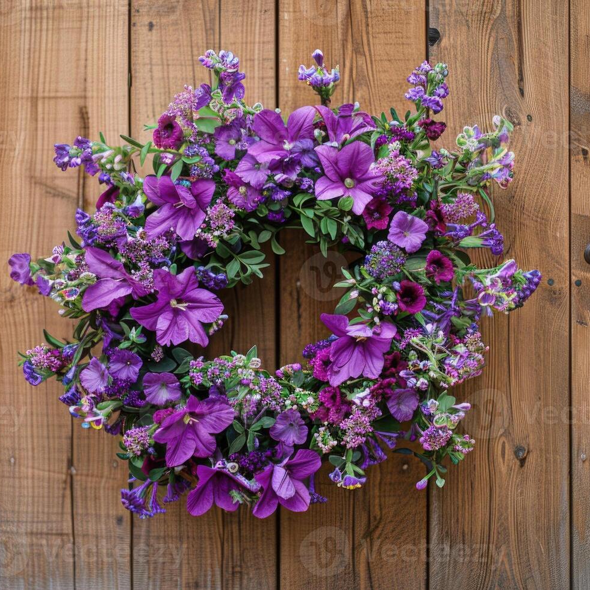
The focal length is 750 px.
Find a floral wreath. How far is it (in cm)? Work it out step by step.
Position in the image: (219, 248)
Endpoints: (33, 383), (509, 180)
Size in the image = sqrt((509 - 33)^2 + (383 - 180)^2) = 517 px
Physical size ≈ 41.9 cm
Depth = focal length * physical size / size in the image = 750 * 41.9 / 517 = 60.8 cm
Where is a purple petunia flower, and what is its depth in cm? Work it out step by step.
Position in the image: (179, 309)
Endpoints: (131, 309), (223, 307)
Size in the image = sqrt((223 - 131)^2 + (309 - 307)^2) = 92 px
Physical size ≈ 7.3 cm
Depth = focal length * physical size / size in the image = 750 * 7.3 / 92 = 59.5 cm
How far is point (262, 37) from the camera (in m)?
0.69
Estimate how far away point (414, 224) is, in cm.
59.4
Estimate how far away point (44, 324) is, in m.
0.69
